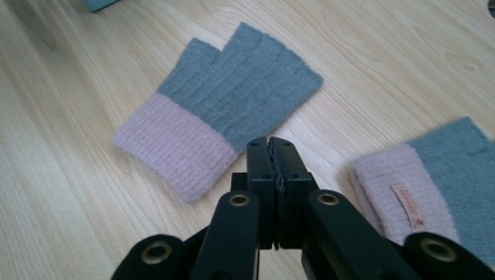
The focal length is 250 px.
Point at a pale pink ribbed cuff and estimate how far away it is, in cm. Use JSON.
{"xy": [166, 137], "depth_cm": 18.8}
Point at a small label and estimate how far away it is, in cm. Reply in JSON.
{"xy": [417, 221], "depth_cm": 17.5}
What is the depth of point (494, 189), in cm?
18.9
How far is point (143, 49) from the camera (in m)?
0.23
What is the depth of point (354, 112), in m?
0.21
